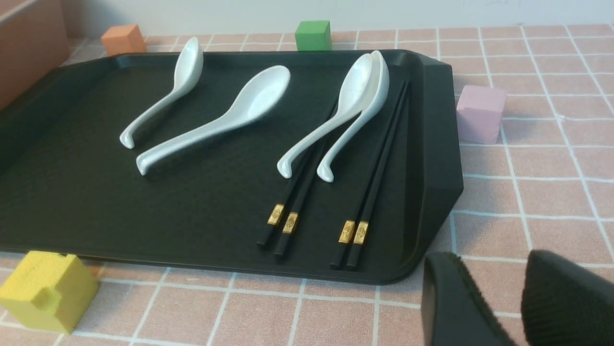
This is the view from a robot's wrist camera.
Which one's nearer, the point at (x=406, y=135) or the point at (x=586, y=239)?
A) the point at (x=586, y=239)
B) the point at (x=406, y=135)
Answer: A
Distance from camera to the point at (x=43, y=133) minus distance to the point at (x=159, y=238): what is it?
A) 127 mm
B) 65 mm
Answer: A
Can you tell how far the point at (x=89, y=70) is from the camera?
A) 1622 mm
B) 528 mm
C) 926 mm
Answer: B
